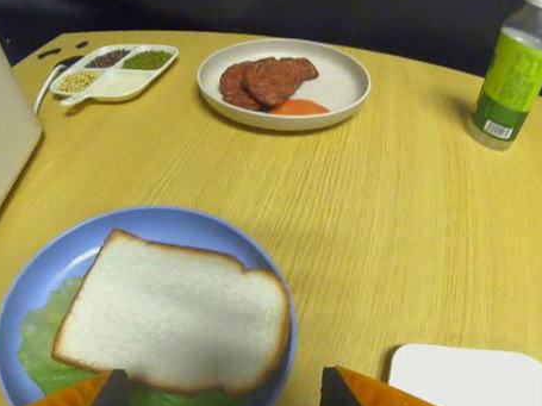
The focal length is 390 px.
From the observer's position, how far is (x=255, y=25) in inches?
24.02

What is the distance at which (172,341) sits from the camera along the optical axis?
216mm

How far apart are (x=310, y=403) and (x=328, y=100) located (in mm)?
372

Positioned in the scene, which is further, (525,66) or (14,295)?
(525,66)

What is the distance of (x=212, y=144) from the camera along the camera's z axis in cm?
39.3

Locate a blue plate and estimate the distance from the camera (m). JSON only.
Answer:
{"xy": [27, 286], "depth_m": 0.238}

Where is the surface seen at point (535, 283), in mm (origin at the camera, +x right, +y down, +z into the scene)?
(237, 76, 281)

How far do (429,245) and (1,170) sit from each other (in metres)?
0.40

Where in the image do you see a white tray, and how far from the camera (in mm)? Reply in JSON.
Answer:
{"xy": [486, 380], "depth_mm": 221}

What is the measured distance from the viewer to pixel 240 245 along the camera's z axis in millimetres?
281

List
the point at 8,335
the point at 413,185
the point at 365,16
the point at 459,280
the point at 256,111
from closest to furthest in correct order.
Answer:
the point at 8,335 < the point at 459,280 < the point at 413,185 < the point at 256,111 < the point at 365,16

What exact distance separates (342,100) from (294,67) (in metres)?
0.08

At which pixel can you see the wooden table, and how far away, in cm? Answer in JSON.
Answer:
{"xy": [433, 257], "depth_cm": 30.0}

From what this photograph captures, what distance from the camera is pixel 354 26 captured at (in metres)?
0.57

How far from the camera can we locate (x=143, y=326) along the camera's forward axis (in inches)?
8.65

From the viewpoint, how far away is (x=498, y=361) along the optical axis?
0.759ft

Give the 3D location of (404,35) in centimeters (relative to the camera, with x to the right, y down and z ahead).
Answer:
(22.2, -31.2, 55.5)

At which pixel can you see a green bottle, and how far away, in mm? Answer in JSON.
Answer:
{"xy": [514, 69], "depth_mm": 316}

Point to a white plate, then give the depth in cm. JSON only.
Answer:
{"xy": [336, 82], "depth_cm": 47.5}

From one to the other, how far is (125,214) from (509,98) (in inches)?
15.48

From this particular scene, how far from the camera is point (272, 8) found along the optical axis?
0.58 m

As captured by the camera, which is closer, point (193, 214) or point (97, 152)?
point (193, 214)
